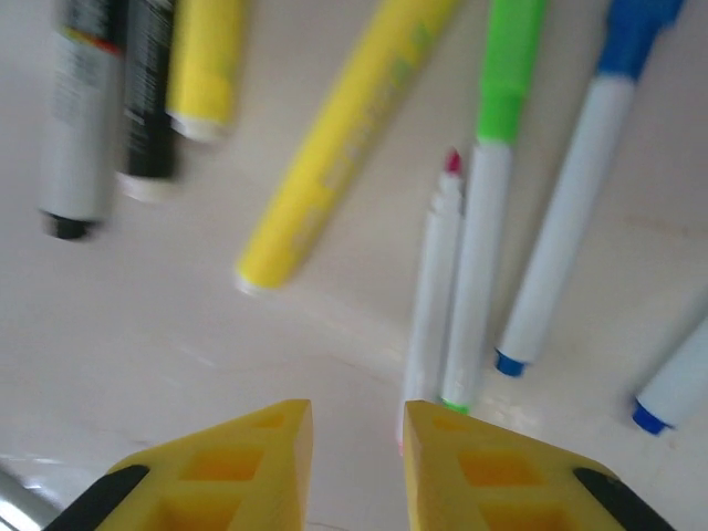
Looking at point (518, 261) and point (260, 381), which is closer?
point (518, 261)

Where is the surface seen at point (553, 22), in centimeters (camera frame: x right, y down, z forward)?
(4.6, -5.6, 9.9)

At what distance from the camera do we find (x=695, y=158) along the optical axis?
0.096 metres

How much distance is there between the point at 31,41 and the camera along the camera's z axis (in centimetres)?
15.0

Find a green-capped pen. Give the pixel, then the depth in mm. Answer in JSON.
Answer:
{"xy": [481, 277], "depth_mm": 115}

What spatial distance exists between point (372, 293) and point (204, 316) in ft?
0.204

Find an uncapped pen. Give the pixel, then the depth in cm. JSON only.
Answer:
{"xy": [434, 299], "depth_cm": 12.2}

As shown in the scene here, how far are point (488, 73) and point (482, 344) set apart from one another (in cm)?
6.9

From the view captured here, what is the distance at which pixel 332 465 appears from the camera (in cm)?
14.5

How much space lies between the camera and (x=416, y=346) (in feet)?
0.415

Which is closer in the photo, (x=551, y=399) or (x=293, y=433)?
(x=293, y=433)

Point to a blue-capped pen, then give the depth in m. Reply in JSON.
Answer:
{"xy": [566, 221], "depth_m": 0.104}

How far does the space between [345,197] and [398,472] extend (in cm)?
8.8

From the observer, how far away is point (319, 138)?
111 mm

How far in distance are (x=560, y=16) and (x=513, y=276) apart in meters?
0.062

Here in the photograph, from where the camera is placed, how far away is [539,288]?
11.0 cm

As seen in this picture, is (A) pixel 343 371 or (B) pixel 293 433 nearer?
(B) pixel 293 433

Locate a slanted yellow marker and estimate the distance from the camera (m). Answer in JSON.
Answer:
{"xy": [337, 149], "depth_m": 0.110}

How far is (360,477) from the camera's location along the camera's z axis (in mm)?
143

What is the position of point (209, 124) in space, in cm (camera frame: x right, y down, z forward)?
(-4.0, -4.0, 12.3)

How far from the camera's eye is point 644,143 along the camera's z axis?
0.098 metres
